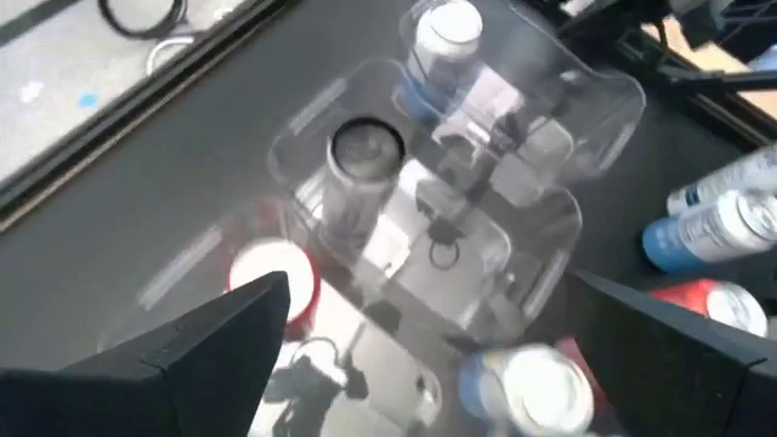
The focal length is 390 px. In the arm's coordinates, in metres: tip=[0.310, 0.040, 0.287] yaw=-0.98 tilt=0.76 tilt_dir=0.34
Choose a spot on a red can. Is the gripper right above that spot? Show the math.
Red can: at (719, 299)
Spot straight below the gripper: (334, 353)
Error right in the picture ≈ 0.313 m
Error up in the picture ≈ 0.039 m
Picture right, in the arm's axes = (cos(yaw), sin(yaw)) = (cos(-0.98), sin(-0.98)) = (0.557, -0.830)
Picture up, in the arm's axes = (-sin(yaw), cos(yaw)) = (0.830, 0.557)
Move = error right * picture right + error up * picture up = 0.313 * (0.557, -0.830) + 0.039 * (0.830, 0.557) = (0.207, -0.238) m
New position = tip + move = (0.310, 0.040) + (0.207, -0.238) = (0.517, -0.198) m
Distance to move = sqrt(0.207^2 + (-0.238)^2) = 0.315 m
Lined up (within 0.02 m)? 0.315 >= 0.02, so no
